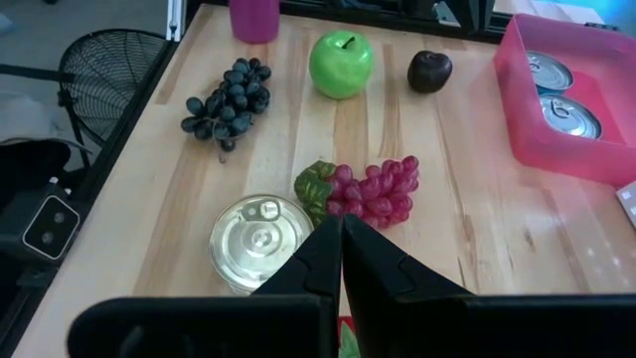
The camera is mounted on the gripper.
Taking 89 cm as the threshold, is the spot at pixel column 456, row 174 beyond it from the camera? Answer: no
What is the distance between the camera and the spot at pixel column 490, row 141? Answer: Around 41.9 cm.
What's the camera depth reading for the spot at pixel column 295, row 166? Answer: Close to 36.4 cm.
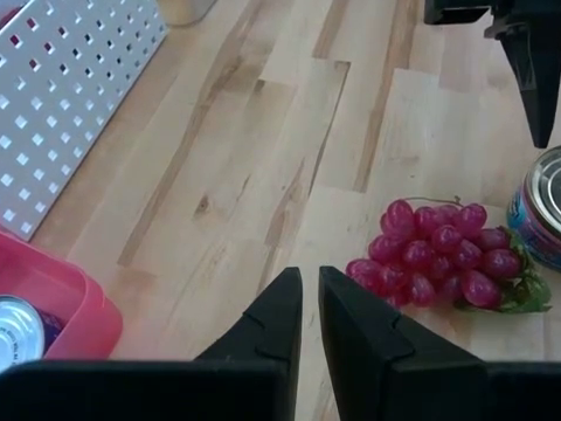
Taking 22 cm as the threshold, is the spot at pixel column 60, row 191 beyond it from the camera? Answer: yes
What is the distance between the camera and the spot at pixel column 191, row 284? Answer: Around 28.1 cm.
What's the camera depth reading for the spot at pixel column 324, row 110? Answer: Close to 36.1 cm.
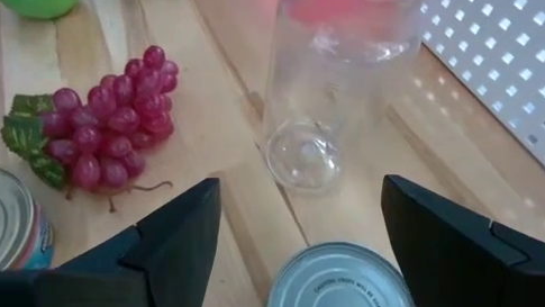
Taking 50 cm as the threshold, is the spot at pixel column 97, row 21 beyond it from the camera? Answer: no
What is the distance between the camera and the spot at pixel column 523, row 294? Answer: Around 5.7 cm.
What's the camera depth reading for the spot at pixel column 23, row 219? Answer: Close to 20.2 cm.
